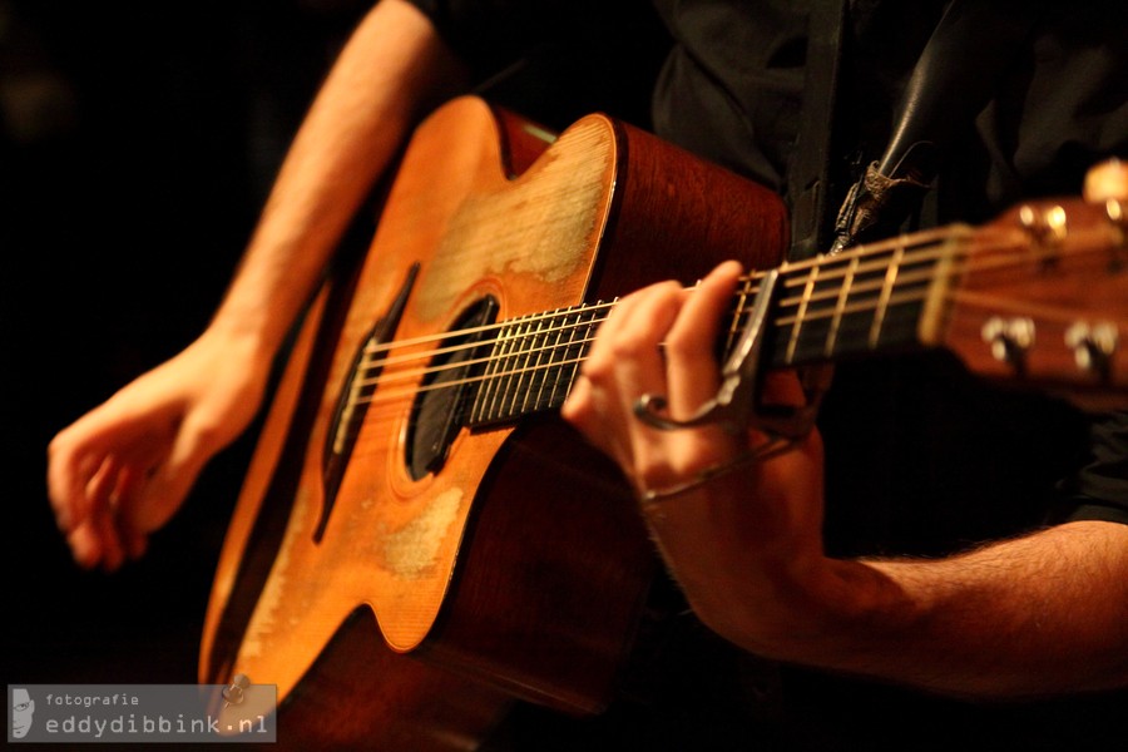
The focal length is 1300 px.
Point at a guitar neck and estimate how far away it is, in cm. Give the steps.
Location: (795, 325)
Edge pixels: (479, 381), (949, 272)
Span in the image = √((949 - 479)² + (381 - 272)²) = 482 px
Actual span ≈ 36.0 cm
Depth = focal length × actual span / span in the image = 1300 × 36.0 / 482 = 97.1 cm
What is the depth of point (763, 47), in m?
1.45
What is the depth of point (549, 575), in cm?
132.8
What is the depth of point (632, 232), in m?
1.27
